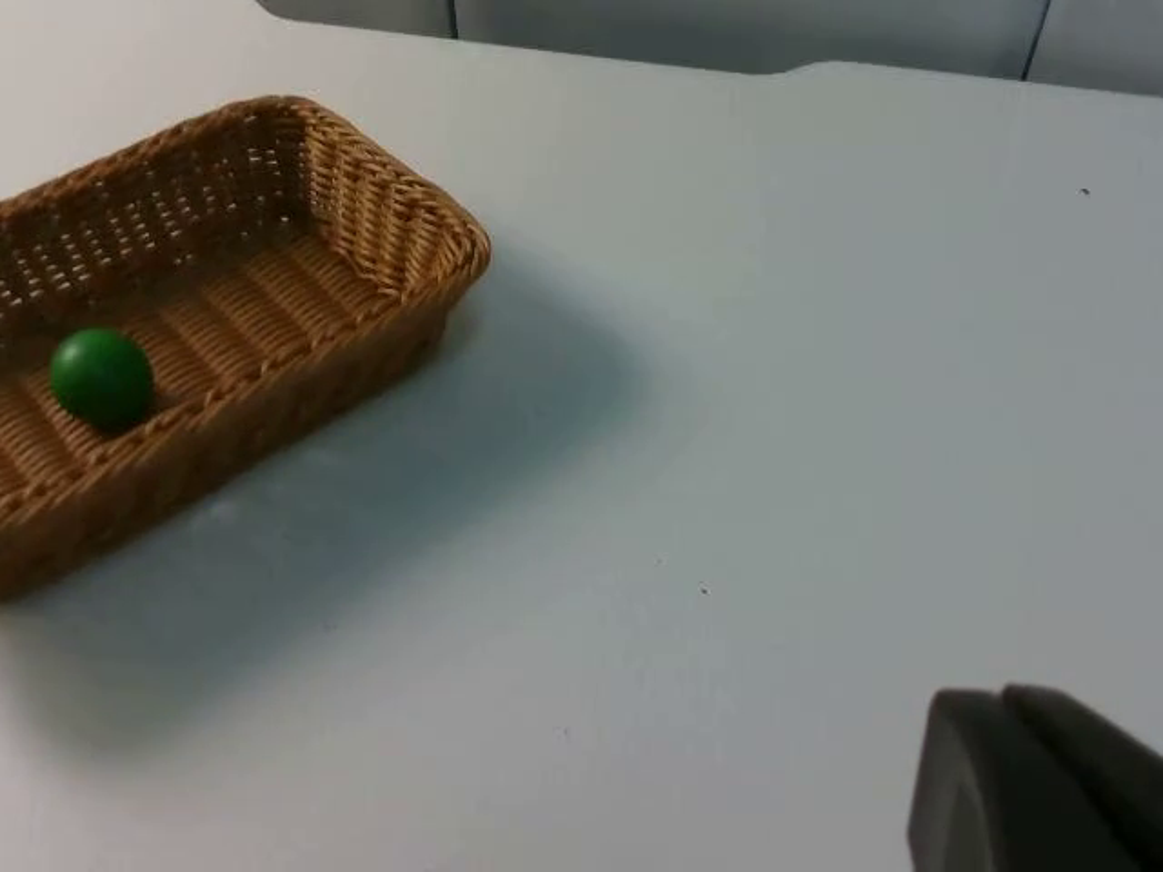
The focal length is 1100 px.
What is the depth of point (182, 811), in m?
0.393
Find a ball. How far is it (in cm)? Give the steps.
Location: (100, 376)
Edges: (72, 417), (135, 342)
Size in pixels = √((135 − 72)² + (417 − 342)²) = 98 px
Actual size ≈ 4.3 cm
Distance = focal length × actual size / size in pixels = 1100 × 4.3 / 98 = 48.3 cm
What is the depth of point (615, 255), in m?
0.599
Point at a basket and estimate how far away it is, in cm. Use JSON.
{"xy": [391, 173], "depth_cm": 54.4}
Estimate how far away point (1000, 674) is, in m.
0.424
